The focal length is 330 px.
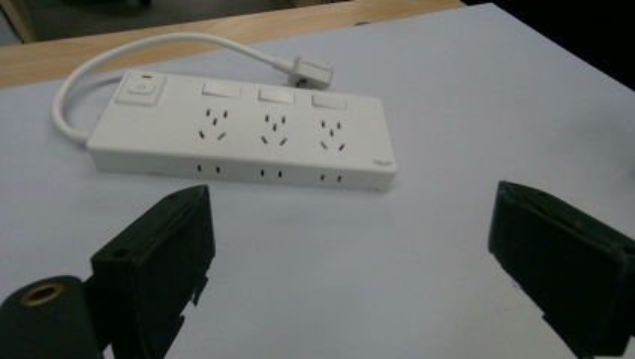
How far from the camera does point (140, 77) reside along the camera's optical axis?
252 millimetres

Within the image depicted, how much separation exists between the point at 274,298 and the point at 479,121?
0.275 m

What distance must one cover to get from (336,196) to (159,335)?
188mm

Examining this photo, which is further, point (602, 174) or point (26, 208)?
point (602, 174)

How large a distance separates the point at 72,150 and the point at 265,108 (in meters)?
0.142

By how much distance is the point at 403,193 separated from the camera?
0.856 feet

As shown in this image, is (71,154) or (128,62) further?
(128,62)

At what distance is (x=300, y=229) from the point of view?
8.90 inches

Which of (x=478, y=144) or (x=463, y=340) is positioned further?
(x=478, y=144)

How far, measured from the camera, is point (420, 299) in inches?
8.26

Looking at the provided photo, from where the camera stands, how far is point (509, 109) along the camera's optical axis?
14.18 inches

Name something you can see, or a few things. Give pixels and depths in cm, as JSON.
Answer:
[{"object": "plug", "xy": [312, 72], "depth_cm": 28.4}, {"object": "power strip", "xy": [240, 141], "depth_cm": 23.2}]

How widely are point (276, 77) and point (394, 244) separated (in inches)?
7.86

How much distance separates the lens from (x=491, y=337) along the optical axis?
20.3 cm

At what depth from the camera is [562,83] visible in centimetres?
41.9

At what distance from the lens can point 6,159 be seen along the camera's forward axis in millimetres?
219

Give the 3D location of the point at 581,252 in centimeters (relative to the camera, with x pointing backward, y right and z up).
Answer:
(-6.5, 5.4, -1.5)

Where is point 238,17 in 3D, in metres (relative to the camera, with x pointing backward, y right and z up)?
(-0.420, -0.103, 0.211)
